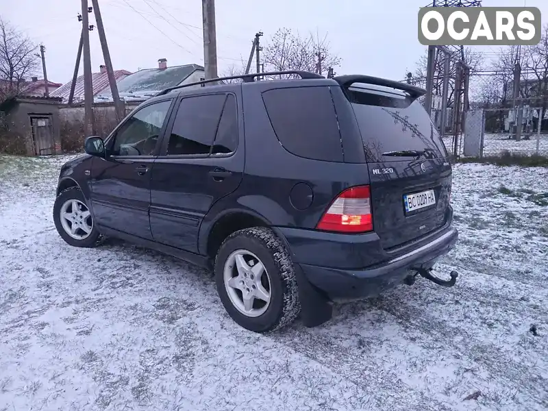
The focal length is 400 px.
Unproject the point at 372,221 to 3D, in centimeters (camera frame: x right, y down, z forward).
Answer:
(61, 10, 243)

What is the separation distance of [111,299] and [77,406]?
1.31m

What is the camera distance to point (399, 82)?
3.01 m

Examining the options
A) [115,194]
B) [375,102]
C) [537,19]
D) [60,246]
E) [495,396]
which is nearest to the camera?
[495,396]

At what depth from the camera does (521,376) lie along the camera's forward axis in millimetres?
2379

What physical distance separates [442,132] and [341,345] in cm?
1398

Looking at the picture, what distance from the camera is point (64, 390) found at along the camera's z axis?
7.38ft

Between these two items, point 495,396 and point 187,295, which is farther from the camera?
point 187,295

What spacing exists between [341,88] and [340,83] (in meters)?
0.04

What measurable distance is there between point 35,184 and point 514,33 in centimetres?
1408

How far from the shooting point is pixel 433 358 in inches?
101

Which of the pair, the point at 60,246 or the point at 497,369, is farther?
the point at 60,246

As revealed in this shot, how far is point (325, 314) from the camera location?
2643 mm

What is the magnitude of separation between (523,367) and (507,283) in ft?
4.46

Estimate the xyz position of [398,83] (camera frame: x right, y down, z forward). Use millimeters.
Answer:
(946, -925, 3008)

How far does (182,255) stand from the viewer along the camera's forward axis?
3.42 metres

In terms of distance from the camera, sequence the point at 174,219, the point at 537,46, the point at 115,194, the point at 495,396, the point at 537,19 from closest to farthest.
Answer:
1. the point at 495,396
2. the point at 174,219
3. the point at 115,194
4. the point at 537,19
5. the point at 537,46

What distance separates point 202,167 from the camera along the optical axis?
3.08 m

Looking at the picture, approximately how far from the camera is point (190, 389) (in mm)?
2277

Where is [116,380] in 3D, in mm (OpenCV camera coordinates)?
(-932, 1038, 2346)

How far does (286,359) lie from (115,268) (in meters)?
2.31

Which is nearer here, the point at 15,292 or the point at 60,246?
the point at 15,292

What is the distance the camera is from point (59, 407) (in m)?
2.12
